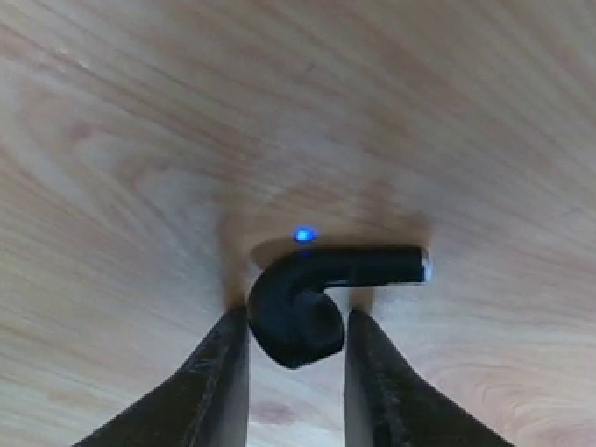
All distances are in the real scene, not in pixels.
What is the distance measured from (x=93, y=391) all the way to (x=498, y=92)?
0.127m

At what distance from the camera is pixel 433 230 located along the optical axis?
0.123 metres

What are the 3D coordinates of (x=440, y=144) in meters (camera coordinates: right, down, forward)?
(0.020, -0.011, 0.105)

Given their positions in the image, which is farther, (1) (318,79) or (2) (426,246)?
(2) (426,246)

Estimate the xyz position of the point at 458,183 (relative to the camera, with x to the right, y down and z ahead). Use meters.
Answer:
(0.024, -0.006, 0.113)

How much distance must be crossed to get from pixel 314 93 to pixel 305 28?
11 millimetres

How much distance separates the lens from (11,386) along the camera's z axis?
0.590 feet

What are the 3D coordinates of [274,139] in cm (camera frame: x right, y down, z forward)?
(-0.3, -1.2, 10.5)

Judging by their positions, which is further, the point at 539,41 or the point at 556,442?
the point at 556,442

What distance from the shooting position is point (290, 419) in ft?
0.639

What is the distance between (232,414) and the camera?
0.123m

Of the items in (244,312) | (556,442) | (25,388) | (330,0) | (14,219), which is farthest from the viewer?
(556,442)

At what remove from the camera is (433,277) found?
5.30 inches

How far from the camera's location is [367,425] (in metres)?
0.115

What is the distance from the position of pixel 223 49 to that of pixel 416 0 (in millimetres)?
24

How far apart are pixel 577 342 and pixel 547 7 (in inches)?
3.54

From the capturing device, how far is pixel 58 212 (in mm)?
120

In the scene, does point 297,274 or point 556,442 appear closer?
point 297,274

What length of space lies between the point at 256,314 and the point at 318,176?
1.49 inches

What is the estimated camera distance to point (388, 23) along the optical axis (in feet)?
0.289

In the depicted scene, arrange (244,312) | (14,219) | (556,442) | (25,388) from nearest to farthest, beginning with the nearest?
(14,219)
(244,312)
(25,388)
(556,442)

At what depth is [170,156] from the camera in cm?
10.9

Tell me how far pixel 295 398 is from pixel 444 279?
0.063m
